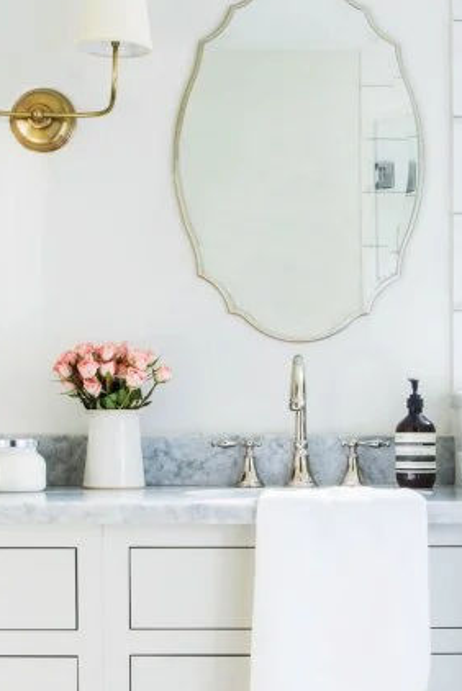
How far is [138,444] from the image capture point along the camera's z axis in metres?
2.20

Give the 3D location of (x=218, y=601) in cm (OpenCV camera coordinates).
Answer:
(-2, 40, 172)

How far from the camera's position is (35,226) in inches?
95.1

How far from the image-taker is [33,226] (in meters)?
2.42

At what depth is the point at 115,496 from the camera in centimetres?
193

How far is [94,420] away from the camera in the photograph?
219 centimetres

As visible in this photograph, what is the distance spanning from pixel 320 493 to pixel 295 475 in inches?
19.2

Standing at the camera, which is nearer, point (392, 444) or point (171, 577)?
point (171, 577)

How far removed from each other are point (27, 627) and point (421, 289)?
1.13m

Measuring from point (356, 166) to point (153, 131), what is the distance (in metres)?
0.43

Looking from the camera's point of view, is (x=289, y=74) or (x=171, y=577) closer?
(x=171, y=577)

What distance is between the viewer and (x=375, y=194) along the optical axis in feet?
7.87

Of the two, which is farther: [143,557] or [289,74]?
[289,74]

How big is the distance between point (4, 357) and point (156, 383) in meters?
0.35

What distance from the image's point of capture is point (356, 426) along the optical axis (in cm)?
237

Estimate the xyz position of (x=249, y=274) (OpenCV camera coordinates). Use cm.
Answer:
(4, -15, 239)

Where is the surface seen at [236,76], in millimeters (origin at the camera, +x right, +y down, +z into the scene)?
(14, -557, 2424)

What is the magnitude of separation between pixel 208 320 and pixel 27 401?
0.42 m

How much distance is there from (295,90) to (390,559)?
3.79 feet

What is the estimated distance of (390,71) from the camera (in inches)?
95.2

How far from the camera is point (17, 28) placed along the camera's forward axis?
2.45 m
